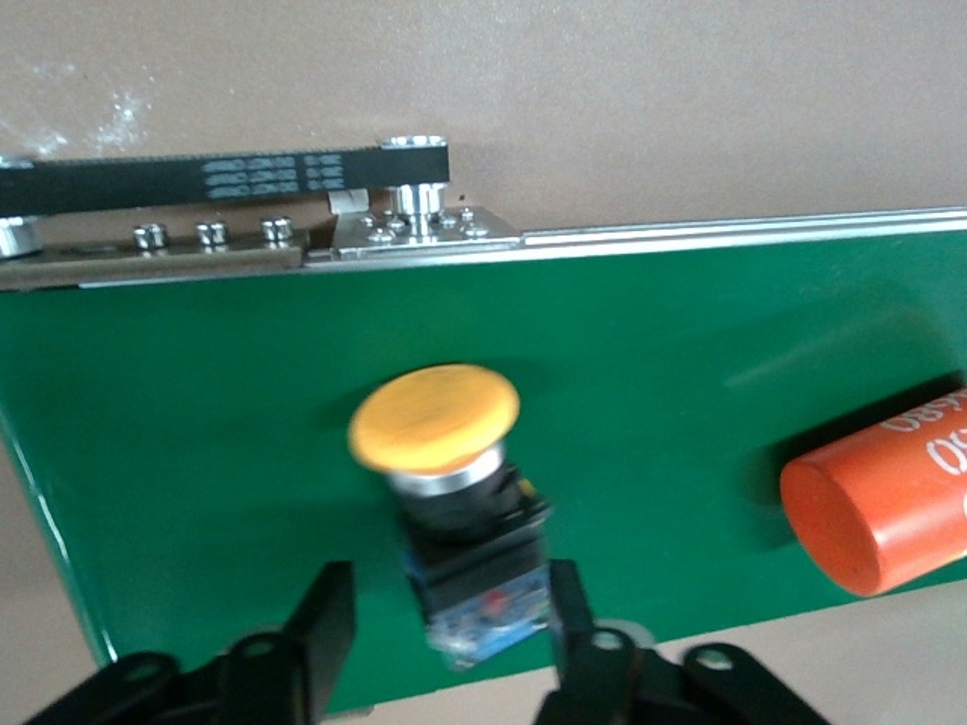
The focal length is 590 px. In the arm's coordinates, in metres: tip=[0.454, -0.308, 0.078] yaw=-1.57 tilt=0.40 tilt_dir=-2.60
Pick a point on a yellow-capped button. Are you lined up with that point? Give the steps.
Yellow-capped button: at (438, 438)
Going straight down, the gripper lands at: (451, 590)
Gap right in the picture ≈ -0.001 m
Gap up in the picture ≈ 0.050 m
Picture right, in the arm's axes = (cos(yaw), sin(yaw)) = (cos(-1.57), sin(-1.57)) = (0.001, -1.000)
Picture up, in the arm's axes = (-sin(yaw), cos(yaw)) = (1.000, 0.001)
Move = gap right × picture right + gap up × picture up = -0.001 × (0.001, -1.000) + 0.050 × (1.000, 0.001) = (0.050, 0.001) m
New position = tip + move = (0.454, -0.308) + (0.050, 0.001) = (0.504, -0.307) m
Length of the move = √(0.050² + 0.001²) = 0.050 m
Lined up (within 0.02 m)? 0.050 ≥ 0.02, so no
